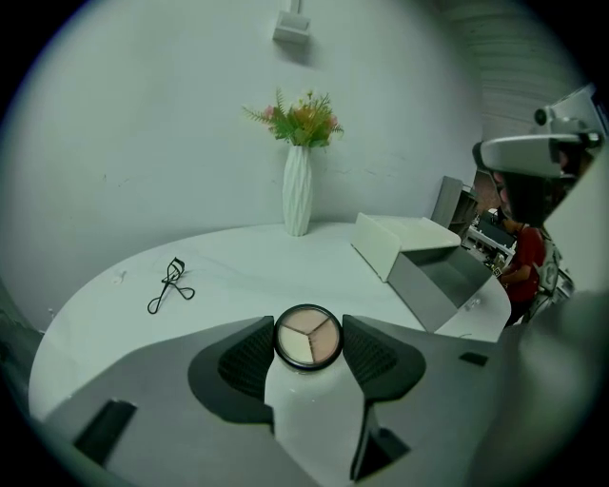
- Range to the surface at (368, 185) in cm? Digits only.
= 49.6
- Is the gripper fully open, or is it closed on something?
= Closed on an object
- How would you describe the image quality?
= The image is slightly soft, with fisheye distortion and dark corners.
- Are the camera and the surface at (332, 306) less than 8.3 centimetres apart?
= No.
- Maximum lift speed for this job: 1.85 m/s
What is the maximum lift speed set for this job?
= 1.85 m/s
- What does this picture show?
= A robot gripper holds a round three-shade makeup palette over a white table with an eyelash curler, a vase of flowers and an open grey box.
